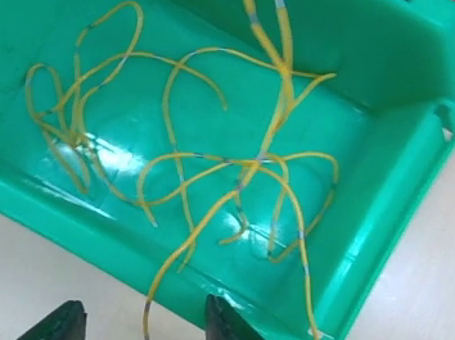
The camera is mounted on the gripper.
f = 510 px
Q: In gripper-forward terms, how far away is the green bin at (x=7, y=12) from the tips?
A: 9.9 centimetres
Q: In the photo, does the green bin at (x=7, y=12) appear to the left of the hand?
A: Yep
